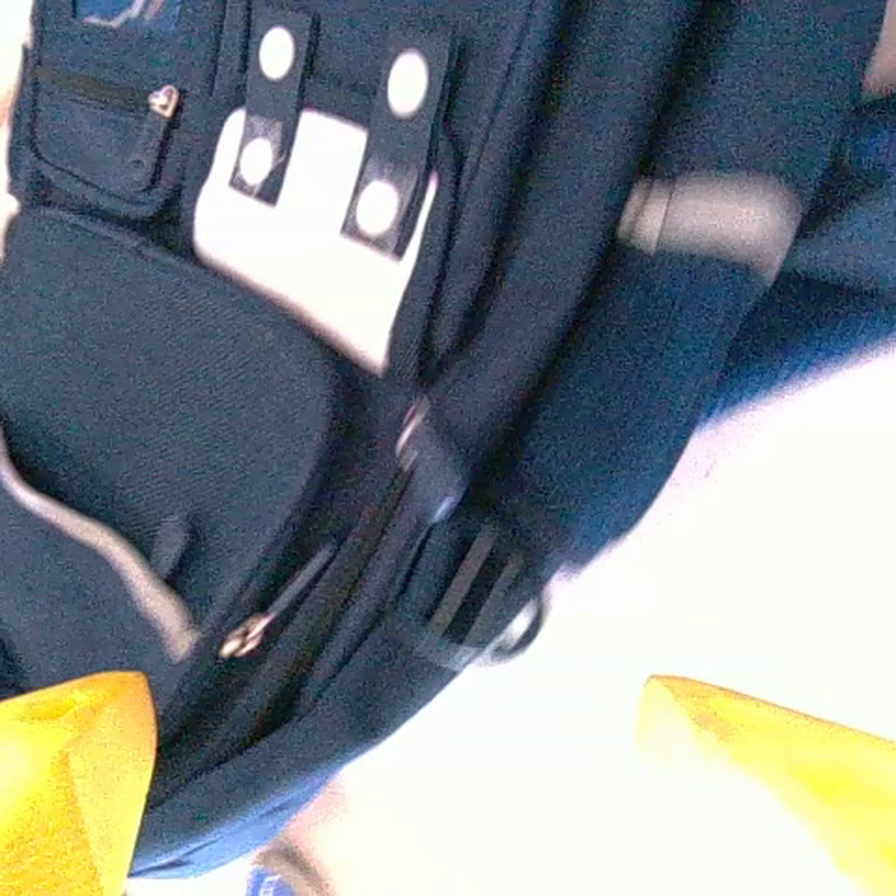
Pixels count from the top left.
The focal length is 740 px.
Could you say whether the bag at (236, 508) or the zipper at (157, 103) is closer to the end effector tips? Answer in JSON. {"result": "bag"}
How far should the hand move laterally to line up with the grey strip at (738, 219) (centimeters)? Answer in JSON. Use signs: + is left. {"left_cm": -7.2}
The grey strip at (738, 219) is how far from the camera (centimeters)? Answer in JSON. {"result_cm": 15.3}
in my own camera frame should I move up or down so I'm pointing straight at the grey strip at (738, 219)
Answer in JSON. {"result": "up"}
